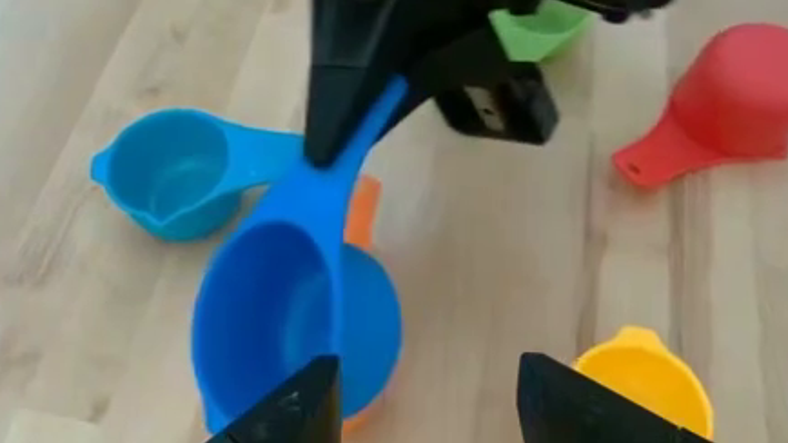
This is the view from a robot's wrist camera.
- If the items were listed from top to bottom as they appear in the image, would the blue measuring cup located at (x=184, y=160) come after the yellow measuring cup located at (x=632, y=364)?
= no
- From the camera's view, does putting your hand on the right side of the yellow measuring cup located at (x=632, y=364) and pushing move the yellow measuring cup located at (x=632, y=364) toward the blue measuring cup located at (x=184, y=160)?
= yes
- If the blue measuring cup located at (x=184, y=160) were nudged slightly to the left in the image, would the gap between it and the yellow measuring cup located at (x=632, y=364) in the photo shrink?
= no
